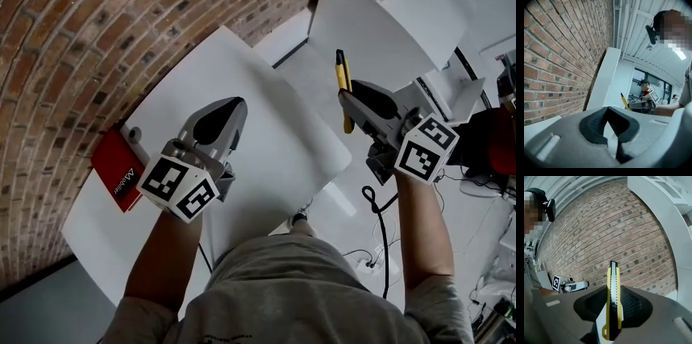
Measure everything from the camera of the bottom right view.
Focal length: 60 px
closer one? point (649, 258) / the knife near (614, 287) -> The knife near (614, 287).
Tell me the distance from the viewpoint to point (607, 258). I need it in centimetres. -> Roughly 57.8 centimetres.
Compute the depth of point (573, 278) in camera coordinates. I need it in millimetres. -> Roughly 738 millimetres.
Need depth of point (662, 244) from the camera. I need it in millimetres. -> Roughly 408 millimetres.
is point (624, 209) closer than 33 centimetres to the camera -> No.
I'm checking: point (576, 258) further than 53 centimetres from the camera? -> Yes.
